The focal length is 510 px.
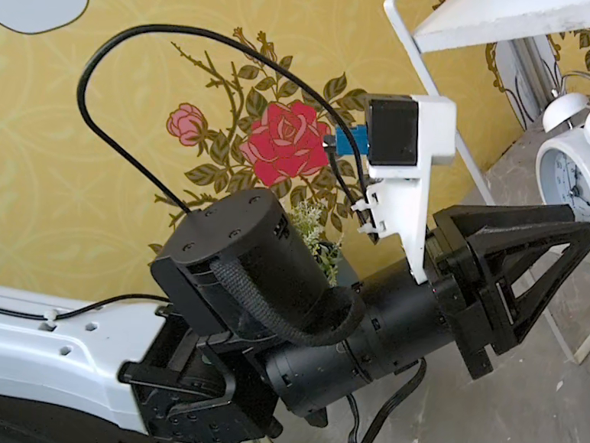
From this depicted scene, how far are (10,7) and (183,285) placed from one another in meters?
0.513

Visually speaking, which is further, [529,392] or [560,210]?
[529,392]

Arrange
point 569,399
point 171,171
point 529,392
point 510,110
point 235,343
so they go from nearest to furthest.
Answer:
1. point 235,343
2. point 569,399
3. point 529,392
4. point 171,171
5. point 510,110

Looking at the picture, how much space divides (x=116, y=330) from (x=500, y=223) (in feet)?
0.745

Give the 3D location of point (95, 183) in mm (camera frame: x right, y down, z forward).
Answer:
(-221, -36, 725)

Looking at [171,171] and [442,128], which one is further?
[171,171]

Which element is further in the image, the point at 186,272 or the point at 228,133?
the point at 228,133

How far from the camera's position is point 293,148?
0.811 meters

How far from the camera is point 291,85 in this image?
80.0 cm

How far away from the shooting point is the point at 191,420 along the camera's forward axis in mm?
311

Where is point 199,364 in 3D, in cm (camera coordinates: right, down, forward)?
(-5.1, 7.7, 31.3)

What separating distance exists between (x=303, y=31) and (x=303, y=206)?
0.749ft

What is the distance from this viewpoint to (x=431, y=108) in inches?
9.79

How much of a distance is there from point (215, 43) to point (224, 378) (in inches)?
21.44

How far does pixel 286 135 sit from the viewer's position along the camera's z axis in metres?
0.807

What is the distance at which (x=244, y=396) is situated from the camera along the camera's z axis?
29.9 centimetres

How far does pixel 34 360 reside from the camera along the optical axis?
333mm

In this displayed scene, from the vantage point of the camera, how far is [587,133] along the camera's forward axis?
29.7 cm

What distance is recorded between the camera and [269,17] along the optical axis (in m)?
0.778

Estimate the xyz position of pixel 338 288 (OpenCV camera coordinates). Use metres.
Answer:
(0.024, 0.033, 0.275)

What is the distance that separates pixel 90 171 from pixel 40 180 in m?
0.049

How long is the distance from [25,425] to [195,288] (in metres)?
0.208

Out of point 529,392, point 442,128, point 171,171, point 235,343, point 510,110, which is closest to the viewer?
point 442,128
